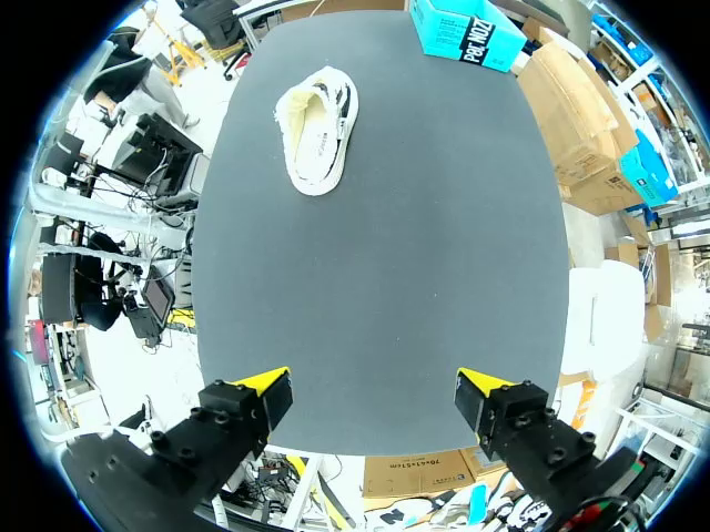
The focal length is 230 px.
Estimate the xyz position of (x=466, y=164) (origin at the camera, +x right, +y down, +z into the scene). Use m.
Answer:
(0.162, -0.196, 0.330)

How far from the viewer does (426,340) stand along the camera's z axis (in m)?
0.33

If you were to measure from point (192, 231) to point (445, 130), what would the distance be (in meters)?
1.25

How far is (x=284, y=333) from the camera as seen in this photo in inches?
13.00

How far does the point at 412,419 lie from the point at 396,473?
538mm

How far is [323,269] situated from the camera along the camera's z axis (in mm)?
330

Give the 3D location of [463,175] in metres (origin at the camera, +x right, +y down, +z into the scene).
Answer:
(0.153, -0.173, 0.329)

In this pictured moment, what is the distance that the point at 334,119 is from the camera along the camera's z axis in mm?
257

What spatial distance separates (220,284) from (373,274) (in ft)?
0.84

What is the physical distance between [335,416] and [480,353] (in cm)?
25.3

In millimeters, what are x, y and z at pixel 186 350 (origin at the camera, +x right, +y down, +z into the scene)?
(-1193, 451, 1131)

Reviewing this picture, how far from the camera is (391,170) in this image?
0.33 m

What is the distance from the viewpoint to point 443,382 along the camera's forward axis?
327 millimetres

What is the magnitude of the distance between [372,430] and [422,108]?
571mm

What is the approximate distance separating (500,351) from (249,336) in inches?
16.08

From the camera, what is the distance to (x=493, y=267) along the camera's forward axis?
0.33 metres

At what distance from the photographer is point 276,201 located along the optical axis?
13.08 inches

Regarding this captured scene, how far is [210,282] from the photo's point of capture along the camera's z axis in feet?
1.09
